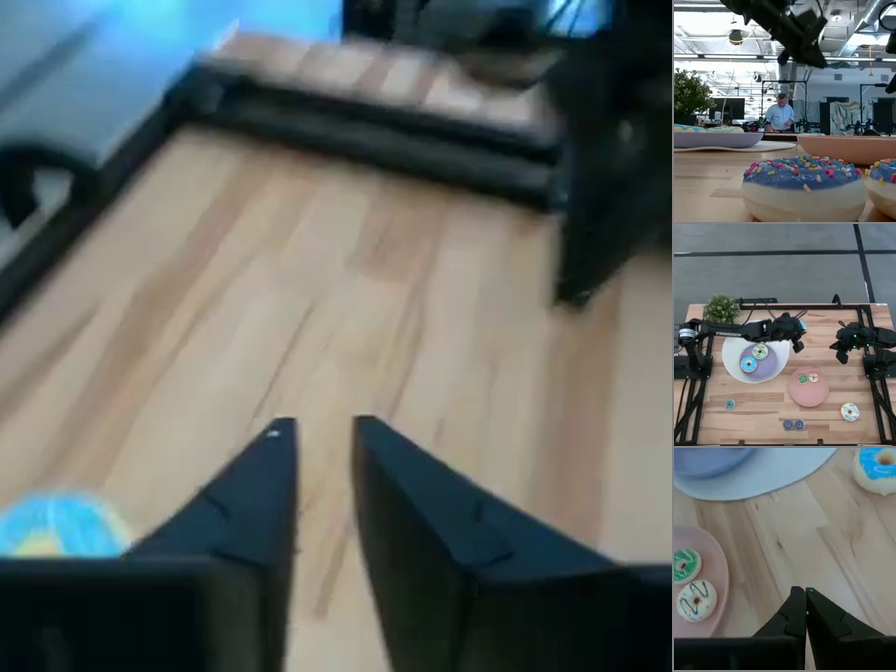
Comparing pixel <309, 628> and pixel <540, 161>, the smaller distance from the camera belongs to pixel <309, 628>.
Relative to the camera, the large blue donut @ <54, 527> sits at a depth of 25.6 centimeters.
As the crow flies, the large blue donut @ <54, 527> to pixel <183, 217> is 24.4 centimeters.
Pixel <434, 150> has a depth from the camera of 46.5 centimeters.
The camera's distance to pixel <270, 52> comes out to 55.9 centimeters.
In the depth comparison of pixel <560, 490> and pixel <28, 220>, the closer one is pixel <560, 490>.
